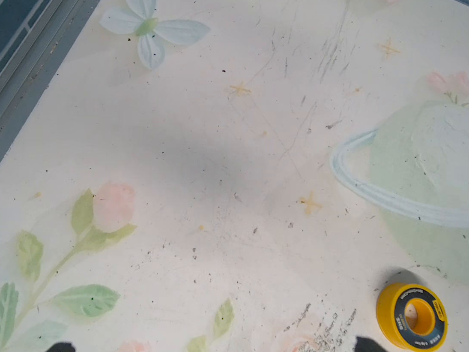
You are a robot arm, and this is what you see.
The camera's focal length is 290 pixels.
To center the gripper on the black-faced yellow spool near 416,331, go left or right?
right

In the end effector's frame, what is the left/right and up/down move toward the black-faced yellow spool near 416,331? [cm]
right 18.6cm, down 14.3cm

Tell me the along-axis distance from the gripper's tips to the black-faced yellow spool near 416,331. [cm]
~11.3cm

